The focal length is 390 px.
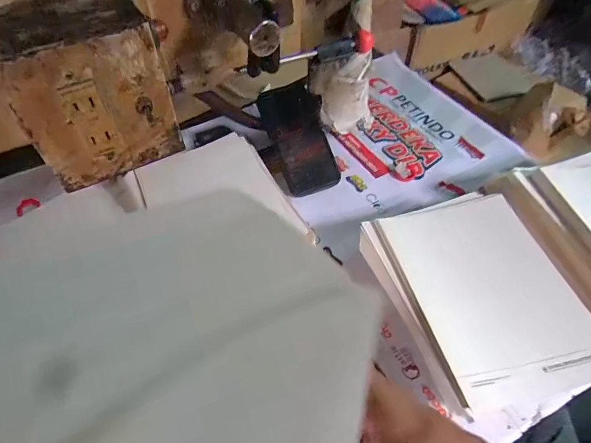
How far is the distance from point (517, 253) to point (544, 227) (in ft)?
0.198

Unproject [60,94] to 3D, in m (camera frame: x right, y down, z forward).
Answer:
(-0.184, -0.100, 0.297)

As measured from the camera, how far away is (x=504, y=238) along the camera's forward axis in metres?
0.476

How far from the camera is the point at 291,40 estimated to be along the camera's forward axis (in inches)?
19.04

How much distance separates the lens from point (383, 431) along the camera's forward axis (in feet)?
0.785

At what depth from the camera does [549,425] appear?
1.735 ft

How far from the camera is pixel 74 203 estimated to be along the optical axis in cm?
49.9

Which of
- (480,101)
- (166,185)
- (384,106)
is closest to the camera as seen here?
(166,185)

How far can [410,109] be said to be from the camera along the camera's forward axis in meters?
0.734

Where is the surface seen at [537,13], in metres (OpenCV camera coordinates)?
(1.056, -0.914, 1.795)

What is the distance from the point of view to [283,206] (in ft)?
1.662

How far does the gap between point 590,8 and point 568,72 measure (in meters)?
0.276

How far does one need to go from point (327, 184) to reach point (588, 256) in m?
0.328

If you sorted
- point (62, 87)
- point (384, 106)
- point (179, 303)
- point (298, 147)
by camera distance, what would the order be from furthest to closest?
point (384, 106), point (298, 147), point (179, 303), point (62, 87)

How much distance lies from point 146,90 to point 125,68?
0.025 m

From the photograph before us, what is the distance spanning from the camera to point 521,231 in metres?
0.470

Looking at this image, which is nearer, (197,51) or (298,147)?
(197,51)

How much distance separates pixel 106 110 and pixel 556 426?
2.127ft

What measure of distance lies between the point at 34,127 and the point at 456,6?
76.78 inches

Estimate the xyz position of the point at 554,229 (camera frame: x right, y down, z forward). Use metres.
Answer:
(0.304, 0.010, 0.484)

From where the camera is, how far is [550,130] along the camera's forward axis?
5.126ft

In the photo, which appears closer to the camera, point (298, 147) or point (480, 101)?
point (298, 147)

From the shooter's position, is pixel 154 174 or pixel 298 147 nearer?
pixel 154 174
